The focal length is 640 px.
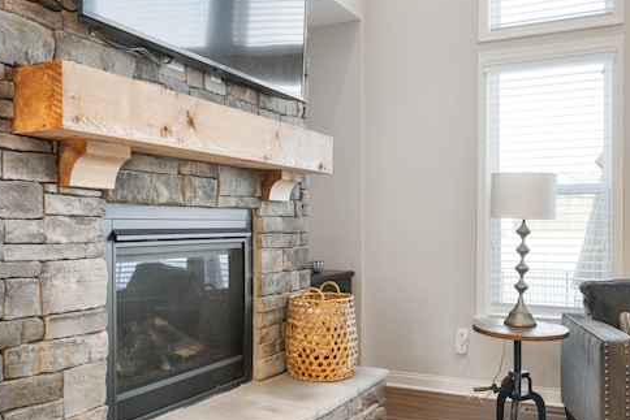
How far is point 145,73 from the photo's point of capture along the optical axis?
7.48 ft

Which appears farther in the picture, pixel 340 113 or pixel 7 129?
pixel 340 113

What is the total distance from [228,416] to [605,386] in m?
1.60

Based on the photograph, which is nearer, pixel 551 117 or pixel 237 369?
pixel 237 369

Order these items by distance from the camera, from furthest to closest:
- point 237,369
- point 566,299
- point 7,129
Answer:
point 566,299
point 237,369
point 7,129

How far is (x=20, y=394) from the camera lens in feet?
5.78

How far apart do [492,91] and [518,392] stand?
1.87m

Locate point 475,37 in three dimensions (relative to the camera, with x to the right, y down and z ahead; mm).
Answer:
(1019, -1098, 4120)

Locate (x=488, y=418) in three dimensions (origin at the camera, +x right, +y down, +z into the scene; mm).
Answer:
(983, 1180, 3618)

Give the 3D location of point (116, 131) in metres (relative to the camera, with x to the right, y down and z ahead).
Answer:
(-0.57, -0.23, 1.83)

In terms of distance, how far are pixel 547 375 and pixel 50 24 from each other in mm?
3353

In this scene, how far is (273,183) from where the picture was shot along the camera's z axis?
2.98 metres

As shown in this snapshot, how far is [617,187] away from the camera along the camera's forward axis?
3.77 metres

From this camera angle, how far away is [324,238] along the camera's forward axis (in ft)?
14.8

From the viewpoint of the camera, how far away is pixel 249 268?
2973 mm

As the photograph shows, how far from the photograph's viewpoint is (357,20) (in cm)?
441

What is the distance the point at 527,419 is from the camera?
3.59m

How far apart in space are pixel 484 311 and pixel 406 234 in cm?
70

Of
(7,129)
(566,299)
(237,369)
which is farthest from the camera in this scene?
(566,299)

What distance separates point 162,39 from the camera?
2.19 metres

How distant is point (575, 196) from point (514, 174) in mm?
777

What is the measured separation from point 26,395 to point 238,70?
150 centimetres

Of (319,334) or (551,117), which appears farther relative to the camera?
(551,117)
